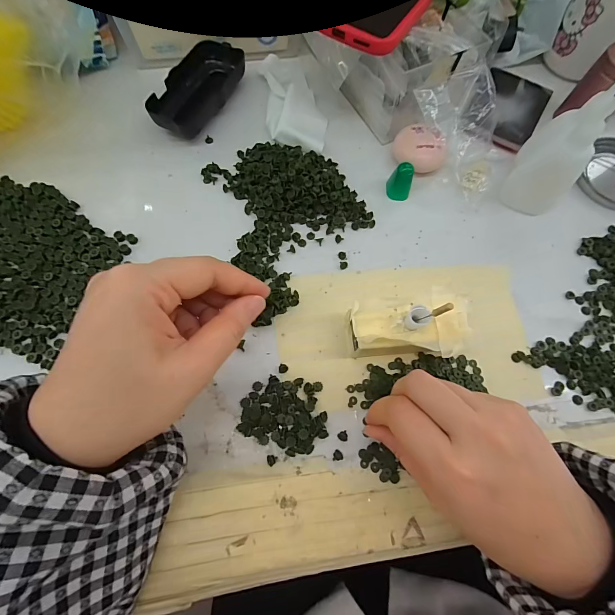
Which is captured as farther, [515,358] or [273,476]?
[515,358]

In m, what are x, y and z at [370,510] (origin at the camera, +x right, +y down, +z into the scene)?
(0.041, 0.133, 0.214)

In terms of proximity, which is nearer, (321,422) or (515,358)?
(321,422)

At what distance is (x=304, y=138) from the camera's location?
306 mm

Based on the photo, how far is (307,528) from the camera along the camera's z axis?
0.209 metres

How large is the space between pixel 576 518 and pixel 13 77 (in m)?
0.481

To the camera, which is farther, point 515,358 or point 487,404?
point 515,358

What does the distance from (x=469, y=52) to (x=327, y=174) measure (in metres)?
0.155

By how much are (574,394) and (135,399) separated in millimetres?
293

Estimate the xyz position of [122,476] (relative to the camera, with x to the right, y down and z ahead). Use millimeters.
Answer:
(-77, 70, 135)

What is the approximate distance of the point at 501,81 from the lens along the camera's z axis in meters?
0.348

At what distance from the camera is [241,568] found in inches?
7.86

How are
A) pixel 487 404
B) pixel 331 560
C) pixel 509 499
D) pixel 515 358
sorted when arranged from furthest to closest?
pixel 515 358 → pixel 331 560 → pixel 487 404 → pixel 509 499

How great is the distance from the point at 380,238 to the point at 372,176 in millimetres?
66

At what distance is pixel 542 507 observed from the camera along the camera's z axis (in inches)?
5.98

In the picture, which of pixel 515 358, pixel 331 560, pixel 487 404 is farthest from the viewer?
pixel 515 358

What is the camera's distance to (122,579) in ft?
0.535

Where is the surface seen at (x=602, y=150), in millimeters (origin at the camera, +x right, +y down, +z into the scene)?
(294, -157, 324)

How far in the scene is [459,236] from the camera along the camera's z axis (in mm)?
286

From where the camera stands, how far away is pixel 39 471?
11.5 centimetres

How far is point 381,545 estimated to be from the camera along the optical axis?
207 millimetres

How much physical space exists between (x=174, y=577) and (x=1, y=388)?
0.476ft

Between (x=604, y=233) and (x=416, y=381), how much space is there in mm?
250
